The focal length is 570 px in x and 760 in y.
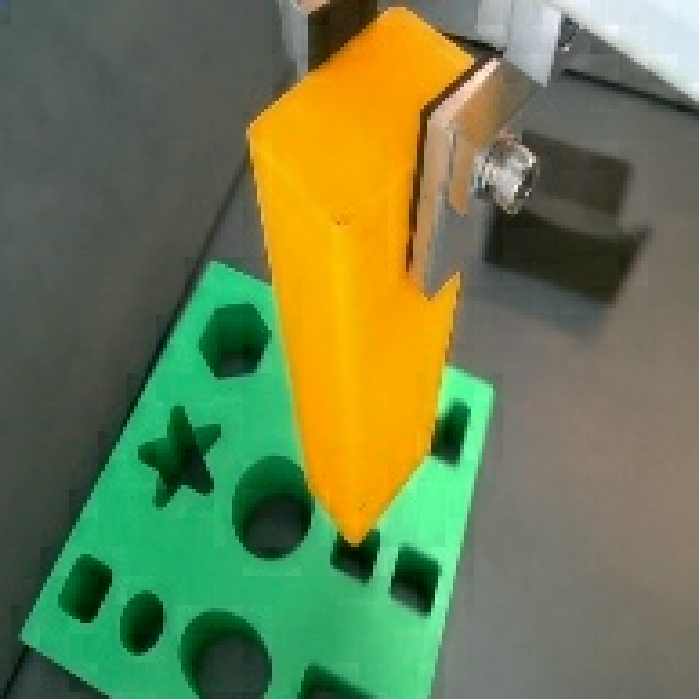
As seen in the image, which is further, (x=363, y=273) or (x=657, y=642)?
(x=657, y=642)

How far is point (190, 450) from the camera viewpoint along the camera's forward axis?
0.43 meters

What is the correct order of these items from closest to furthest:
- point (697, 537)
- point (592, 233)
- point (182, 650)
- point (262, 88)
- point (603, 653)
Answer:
point (182, 650), point (603, 653), point (697, 537), point (592, 233), point (262, 88)

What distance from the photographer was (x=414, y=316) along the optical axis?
0.538ft

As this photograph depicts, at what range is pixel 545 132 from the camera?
59.1 cm

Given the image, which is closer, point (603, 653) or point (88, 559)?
point (88, 559)

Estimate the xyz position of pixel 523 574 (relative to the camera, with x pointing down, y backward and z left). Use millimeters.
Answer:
(119, -405, -123)

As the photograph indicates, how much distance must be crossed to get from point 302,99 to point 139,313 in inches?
14.41

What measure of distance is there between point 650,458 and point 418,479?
0.649 feet

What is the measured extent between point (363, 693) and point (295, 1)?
28.9 cm

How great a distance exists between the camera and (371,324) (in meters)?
0.14

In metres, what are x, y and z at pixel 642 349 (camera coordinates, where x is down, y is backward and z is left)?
(0.000, -0.483, -0.251)

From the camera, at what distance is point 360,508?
21.7 cm

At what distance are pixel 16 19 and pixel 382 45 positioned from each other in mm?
389

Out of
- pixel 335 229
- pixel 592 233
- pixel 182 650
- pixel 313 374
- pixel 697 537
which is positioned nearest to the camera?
pixel 335 229

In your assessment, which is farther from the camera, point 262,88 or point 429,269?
point 262,88

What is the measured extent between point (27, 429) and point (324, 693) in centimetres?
24.0

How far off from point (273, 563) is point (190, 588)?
0.05 meters

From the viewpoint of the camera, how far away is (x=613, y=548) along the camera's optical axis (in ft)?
1.36

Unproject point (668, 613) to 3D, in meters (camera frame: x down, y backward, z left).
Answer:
(0.137, -0.395, -0.221)

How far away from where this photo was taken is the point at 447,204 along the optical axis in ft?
0.40

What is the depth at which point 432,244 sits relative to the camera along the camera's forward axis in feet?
0.42

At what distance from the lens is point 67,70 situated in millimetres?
431
